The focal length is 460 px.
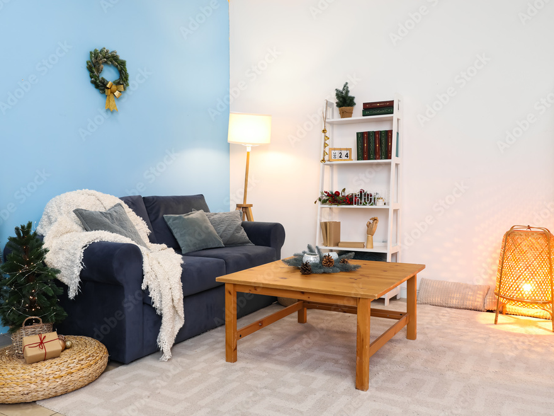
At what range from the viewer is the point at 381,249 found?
380cm

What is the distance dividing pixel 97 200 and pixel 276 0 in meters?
2.76

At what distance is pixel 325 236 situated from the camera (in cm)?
395

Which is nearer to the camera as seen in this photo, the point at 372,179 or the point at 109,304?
the point at 109,304

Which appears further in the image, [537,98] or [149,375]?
[537,98]

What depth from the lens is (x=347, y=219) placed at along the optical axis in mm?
4241

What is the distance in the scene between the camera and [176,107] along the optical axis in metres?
4.14

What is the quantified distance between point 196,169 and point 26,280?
2.33m

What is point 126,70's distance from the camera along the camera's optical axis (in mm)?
3571

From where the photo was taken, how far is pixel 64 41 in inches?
123

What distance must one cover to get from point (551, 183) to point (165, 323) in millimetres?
2945

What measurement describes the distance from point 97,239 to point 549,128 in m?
3.26

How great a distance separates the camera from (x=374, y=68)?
4.07m

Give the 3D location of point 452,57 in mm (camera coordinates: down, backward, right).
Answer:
(-1246, -3750, 1450)

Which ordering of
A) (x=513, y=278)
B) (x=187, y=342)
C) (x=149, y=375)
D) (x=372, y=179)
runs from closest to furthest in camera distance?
(x=149, y=375) → (x=187, y=342) → (x=513, y=278) → (x=372, y=179)

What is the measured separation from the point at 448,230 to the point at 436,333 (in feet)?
3.83

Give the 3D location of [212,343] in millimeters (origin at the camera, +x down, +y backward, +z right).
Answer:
(810, -2720, -385)

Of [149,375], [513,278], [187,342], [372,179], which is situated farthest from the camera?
[372,179]

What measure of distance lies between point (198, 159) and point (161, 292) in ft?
7.13

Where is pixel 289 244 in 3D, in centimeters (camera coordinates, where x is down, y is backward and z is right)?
(37, -455, 13)

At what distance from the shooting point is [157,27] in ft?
12.9

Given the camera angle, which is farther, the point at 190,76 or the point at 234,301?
the point at 190,76

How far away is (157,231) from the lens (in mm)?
3469
